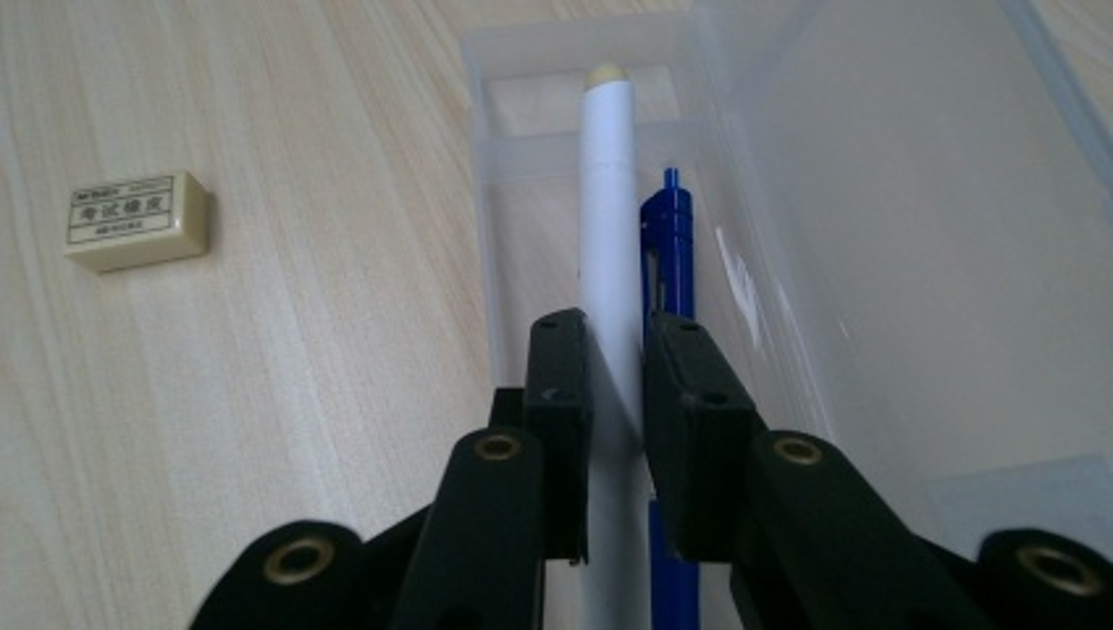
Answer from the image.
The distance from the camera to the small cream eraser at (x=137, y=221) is 6.2 inches.
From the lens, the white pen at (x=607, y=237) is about 3.7 inches away.
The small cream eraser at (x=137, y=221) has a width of 1.0 inches.
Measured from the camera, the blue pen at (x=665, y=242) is 6.2 inches away.
